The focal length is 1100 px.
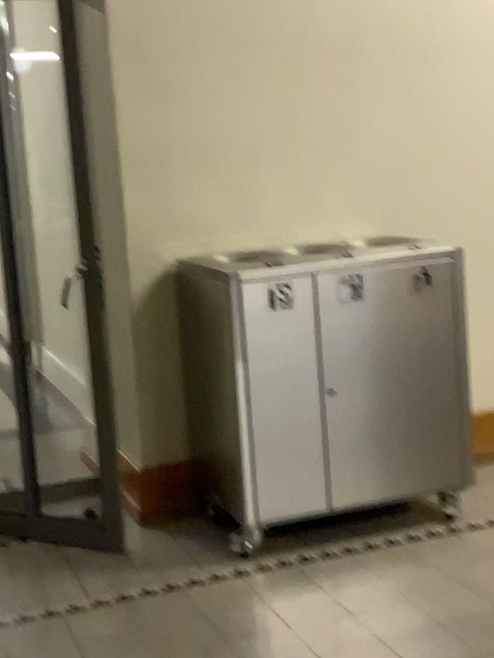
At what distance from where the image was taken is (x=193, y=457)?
4349 millimetres

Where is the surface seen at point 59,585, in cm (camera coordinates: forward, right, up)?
(372, -63, -87)

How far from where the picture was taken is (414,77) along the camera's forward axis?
4.46 metres

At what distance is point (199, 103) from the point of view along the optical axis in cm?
415

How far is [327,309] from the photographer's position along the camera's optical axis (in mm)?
3783

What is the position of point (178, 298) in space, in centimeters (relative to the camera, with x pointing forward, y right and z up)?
(419, -26, 12)

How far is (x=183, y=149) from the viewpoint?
4.15 meters

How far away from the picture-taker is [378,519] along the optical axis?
4.07 m

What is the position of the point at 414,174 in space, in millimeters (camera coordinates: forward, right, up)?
(4517, 688, 633)

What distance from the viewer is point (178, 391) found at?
169 inches

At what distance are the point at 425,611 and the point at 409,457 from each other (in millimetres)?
730

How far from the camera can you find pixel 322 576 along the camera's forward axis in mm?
3681

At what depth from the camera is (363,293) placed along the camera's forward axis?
151 inches
